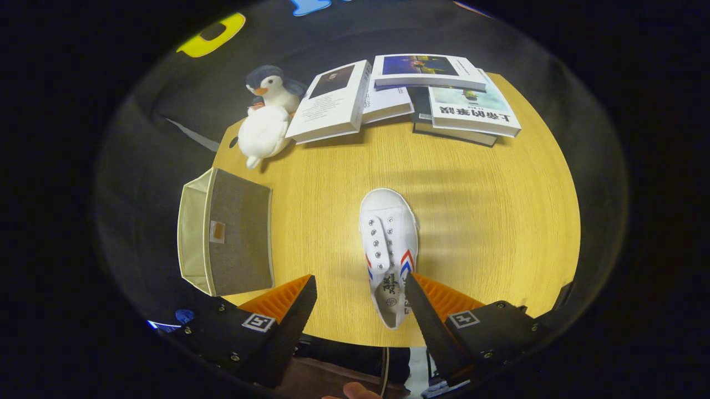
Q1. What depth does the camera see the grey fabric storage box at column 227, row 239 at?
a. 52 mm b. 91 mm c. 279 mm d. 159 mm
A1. c

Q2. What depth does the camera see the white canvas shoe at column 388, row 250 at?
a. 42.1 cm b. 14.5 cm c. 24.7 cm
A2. c

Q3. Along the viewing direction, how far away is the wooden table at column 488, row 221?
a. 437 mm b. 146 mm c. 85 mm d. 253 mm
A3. d

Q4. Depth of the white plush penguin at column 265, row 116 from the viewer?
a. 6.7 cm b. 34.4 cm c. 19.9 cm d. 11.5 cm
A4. b

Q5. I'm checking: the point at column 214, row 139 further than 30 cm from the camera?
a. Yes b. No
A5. a

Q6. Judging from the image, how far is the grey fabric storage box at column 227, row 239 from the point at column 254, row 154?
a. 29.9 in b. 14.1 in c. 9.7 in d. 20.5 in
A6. c

